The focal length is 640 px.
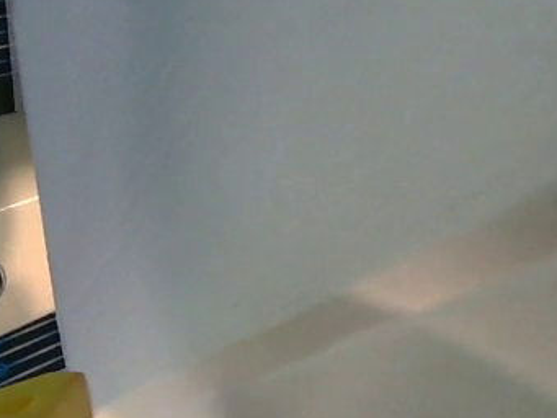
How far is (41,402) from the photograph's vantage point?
3.18 inches

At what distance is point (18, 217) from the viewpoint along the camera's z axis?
0.40 metres

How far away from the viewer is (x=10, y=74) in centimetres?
65.1

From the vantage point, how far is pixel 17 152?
1.388ft

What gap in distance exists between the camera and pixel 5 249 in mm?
403

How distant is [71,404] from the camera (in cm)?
8.3
